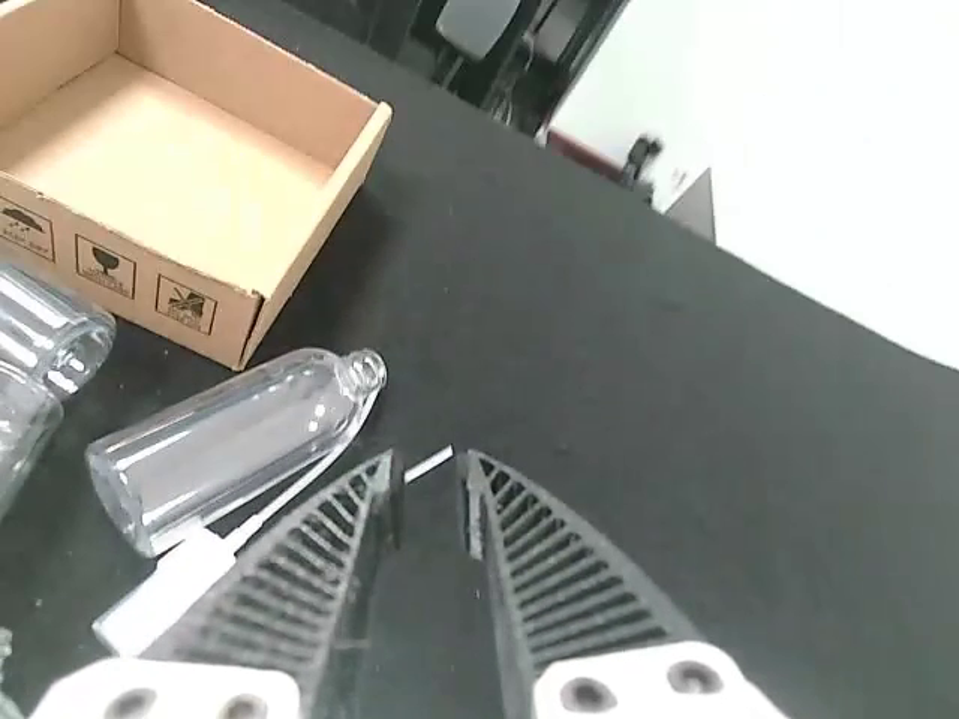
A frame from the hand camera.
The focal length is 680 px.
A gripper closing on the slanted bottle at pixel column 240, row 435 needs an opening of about 1.7 inches.
